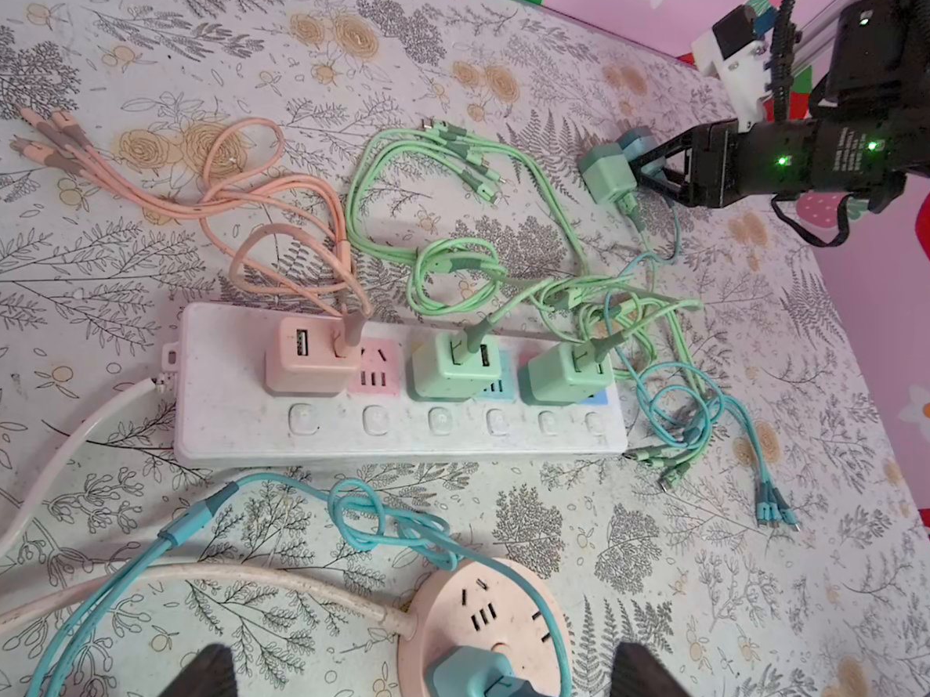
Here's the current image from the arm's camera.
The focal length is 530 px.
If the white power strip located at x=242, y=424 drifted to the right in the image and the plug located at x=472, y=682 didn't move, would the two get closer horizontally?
Yes
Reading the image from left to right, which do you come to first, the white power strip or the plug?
The white power strip
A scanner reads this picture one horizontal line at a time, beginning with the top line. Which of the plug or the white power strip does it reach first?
The white power strip
